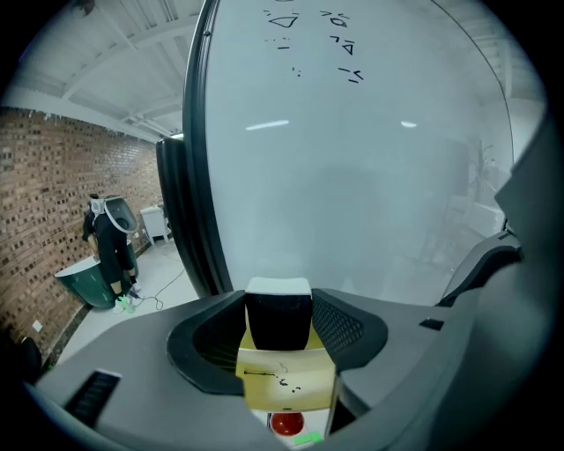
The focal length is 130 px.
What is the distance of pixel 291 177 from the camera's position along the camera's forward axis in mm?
95

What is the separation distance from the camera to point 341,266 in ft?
0.40

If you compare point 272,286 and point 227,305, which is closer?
point 227,305

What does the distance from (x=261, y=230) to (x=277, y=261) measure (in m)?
0.03

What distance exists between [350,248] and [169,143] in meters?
0.18

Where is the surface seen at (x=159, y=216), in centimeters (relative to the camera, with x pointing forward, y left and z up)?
(227.6, 256.4, 14.8)

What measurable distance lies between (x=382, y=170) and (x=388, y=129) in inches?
1.44

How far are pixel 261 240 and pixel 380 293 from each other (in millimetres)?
157

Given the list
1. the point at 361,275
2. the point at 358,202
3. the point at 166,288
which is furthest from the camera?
the point at 166,288

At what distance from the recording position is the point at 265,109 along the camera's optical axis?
78mm

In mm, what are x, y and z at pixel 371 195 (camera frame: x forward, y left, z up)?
(98, -76, 24)

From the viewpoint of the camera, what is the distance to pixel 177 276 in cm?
149.0

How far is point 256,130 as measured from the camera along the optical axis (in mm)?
83

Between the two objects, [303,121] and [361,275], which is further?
[361,275]

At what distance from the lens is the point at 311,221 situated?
106mm

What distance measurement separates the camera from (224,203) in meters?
0.10

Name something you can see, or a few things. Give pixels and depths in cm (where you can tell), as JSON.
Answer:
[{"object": "eraser", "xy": [278, 324], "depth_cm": 9.3}, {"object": "pale yellow whiteboard box", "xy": [288, 384]}]

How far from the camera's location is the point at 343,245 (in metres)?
0.11
